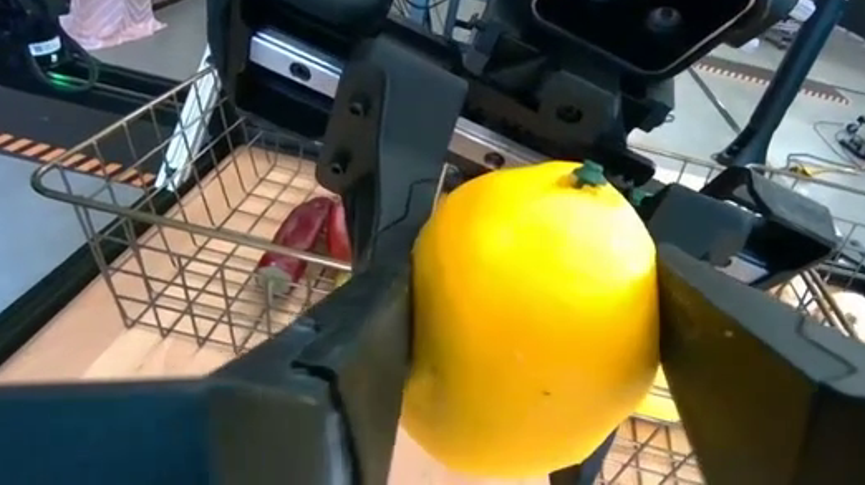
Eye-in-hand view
<question>How much left-right adjustment before the fingers are lined up with the red chili at (277, 270)?</question>
<answer>Left by 15.4 cm</answer>
<question>How far forward until the jaws are level with the red chili at (277, 270)?</question>
<answer>Roughly 24.9 cm</answer>
